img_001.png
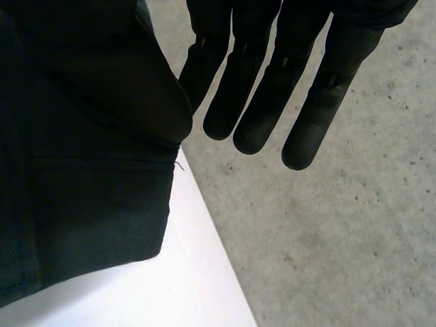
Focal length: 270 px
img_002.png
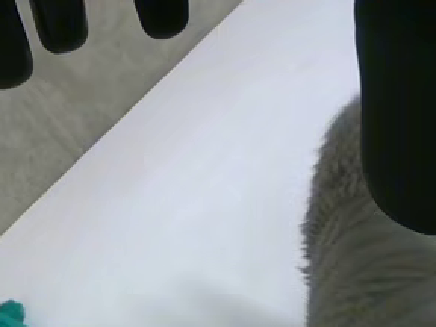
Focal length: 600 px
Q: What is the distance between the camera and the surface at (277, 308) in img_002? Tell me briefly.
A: The depth is 29.6 cm.
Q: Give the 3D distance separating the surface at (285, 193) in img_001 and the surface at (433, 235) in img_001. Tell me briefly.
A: It's about 24.5 cm.
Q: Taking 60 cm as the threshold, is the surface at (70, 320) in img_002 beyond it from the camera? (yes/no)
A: No
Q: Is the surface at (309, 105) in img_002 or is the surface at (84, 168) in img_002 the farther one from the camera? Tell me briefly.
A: My answer is the surface at (84, 168) in img_002.
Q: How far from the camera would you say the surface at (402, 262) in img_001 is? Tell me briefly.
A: Around 44.7 cm.
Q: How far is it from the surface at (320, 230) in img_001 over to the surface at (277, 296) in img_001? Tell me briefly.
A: Around 14.9 cm.
